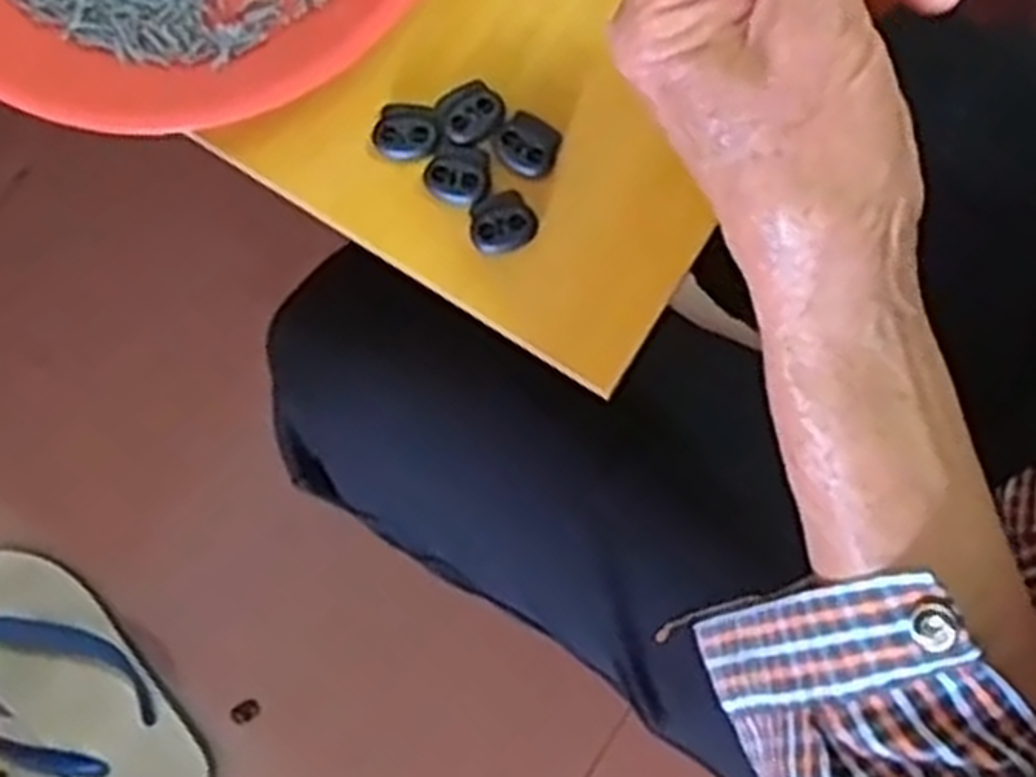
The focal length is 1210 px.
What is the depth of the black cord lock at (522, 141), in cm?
40.1
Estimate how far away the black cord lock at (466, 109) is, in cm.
40.3
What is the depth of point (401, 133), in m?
0.401
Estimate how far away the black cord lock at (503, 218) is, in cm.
39.5
